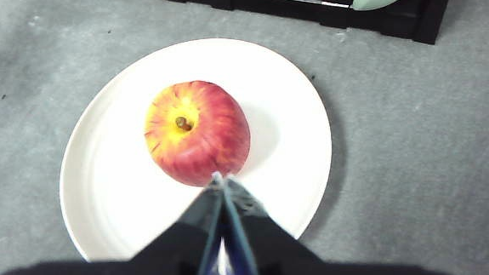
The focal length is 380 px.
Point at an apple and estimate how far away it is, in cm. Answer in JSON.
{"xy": [196, 128], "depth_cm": 23.6}
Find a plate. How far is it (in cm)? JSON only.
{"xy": [119, 201], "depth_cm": 29.0}
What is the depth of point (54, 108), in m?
0.362
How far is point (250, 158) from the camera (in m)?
0.287
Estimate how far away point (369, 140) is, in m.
0.276
